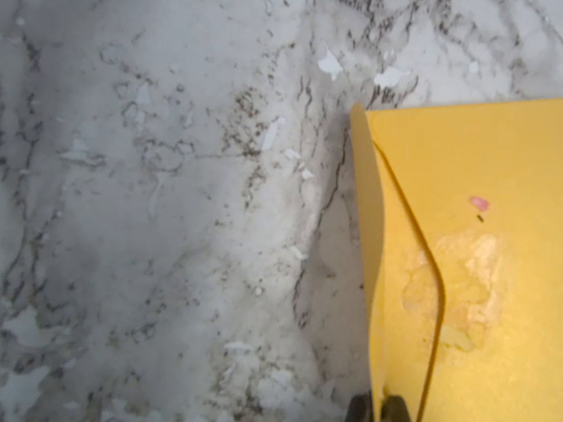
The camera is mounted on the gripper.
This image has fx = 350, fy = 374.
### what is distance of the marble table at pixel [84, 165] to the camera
11.9 centimetres

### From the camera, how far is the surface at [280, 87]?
11.4 centimetres

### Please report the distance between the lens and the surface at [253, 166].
11.1 centimetres

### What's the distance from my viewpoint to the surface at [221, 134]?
11.4 centimetres

